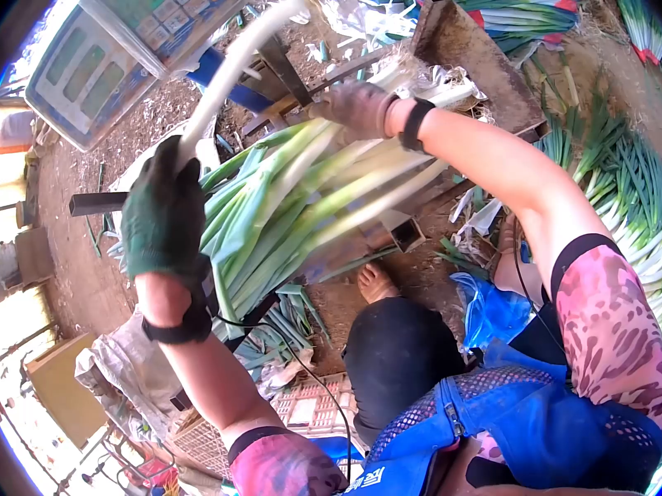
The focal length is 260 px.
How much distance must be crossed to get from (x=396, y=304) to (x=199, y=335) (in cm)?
23.4

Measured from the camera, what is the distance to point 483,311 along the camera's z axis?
2.208 ft

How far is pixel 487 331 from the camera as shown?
70.1 centimetres

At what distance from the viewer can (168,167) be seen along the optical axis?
6.83 inches

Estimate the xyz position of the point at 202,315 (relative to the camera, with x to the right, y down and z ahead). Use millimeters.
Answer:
(-123, 62, 213)

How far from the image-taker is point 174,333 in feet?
0.595

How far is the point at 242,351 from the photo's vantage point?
2.812ft

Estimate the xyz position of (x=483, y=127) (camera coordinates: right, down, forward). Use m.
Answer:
(0.157, -0.129, 0.209)

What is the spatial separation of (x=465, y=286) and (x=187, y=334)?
2.373 feet

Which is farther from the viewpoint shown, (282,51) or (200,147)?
(200,147)

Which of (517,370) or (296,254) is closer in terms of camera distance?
(517,370)

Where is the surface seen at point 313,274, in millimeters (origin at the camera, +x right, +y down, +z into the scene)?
(-45, 67, 657)

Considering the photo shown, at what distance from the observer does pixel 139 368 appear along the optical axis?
0.591 meters

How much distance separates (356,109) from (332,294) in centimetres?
56.1

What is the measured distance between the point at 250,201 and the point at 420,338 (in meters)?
0.303

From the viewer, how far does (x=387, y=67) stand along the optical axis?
340mm

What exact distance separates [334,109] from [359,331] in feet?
0.988

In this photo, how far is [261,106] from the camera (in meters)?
0.495

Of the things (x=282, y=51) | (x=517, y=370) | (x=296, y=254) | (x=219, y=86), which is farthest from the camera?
(x=296, y=254)

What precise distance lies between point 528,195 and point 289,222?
35.9 centimetres

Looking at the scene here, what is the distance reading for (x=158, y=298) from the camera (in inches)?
6.74

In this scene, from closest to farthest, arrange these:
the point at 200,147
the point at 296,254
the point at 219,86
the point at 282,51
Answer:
the point at 219,86 < the point at 282,51 < the point at 296,254 < the point at 200,147

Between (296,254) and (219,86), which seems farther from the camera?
(296,254)
